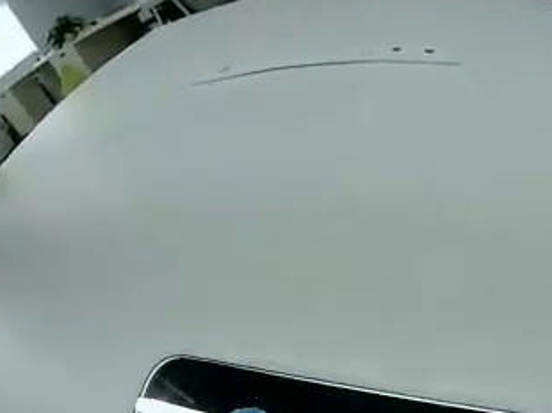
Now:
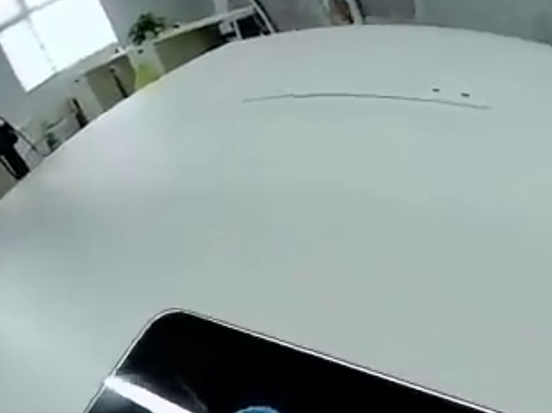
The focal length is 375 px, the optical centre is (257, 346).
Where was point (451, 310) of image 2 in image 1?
[470, 310]
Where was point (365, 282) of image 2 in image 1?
[375, 291]
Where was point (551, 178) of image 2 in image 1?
[532, 138]
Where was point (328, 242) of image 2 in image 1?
[322, 249]
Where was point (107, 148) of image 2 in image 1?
[47, 170]
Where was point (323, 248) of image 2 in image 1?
[318, 256]
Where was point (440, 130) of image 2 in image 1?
[407, 97]
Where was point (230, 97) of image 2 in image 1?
[168, 89]
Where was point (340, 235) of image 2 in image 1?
[334, 238]
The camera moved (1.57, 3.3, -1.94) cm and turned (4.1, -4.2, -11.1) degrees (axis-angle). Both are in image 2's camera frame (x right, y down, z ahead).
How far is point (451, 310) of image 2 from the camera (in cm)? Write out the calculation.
Same point in image 1: (470, 310)
Lens distortion: too large to triangulate
Depth ≈ 17.0 cm
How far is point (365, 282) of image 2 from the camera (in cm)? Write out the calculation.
Same point in image 1: (375, 291)
Lens distortion: small
Without the rotation = (375, 291) rotated by (-4.1, 4.2, 11.1) degrees = (411, 344)
Shift in y = 344 - 282 = 62 px
Pixels from centre = 344 - 346 = -2 px
Depth = (focal length · move down - pixels from centre · move ahead) / shift = (375 · 3.3 - (-2) · (-1.94)) / 62 = (1237.5 - 3.88) / 62 = 1233.62 / 62 = 19.9 cm
